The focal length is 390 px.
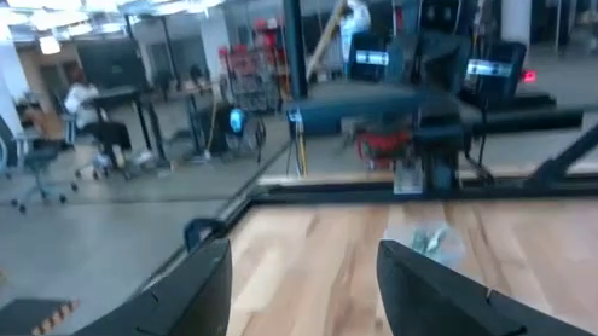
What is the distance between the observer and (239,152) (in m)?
3.80

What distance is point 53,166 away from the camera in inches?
150.07

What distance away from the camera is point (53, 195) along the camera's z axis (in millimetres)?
3652

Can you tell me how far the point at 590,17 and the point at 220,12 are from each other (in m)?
3.35

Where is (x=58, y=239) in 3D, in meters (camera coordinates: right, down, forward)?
(-1.915, 0.571, 2.942)

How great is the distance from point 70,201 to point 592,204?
4.12 meters

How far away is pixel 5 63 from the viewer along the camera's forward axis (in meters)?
3.56

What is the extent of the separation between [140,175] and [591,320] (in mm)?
3953

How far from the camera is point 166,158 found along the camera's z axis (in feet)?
12.75

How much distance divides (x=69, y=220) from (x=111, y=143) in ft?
2.59

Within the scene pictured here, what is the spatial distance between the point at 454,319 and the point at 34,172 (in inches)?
177.79

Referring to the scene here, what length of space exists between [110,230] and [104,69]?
1.44 metres

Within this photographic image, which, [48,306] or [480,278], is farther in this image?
[48,306]

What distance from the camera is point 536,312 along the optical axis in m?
0.07

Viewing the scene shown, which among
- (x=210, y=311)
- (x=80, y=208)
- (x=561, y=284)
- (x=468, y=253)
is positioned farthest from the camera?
(x=80, y=208)

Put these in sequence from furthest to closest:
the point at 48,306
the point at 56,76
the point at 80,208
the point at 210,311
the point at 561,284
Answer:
the point at 56,76 > the point at 80,208 > the point at 48,306 > the point at 561,284 > the point at 210,311

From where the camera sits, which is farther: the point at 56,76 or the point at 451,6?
the point at 56,76

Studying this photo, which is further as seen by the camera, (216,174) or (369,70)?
(216,174)

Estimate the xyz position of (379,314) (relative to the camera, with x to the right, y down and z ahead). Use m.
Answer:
(0.088, 0.162, 0.429)

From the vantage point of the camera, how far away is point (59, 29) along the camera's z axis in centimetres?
377.4

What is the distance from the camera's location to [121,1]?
376.7 cm

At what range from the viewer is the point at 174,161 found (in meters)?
3.96

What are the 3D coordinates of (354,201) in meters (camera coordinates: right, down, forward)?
(0.101, 0.062, 0.732)
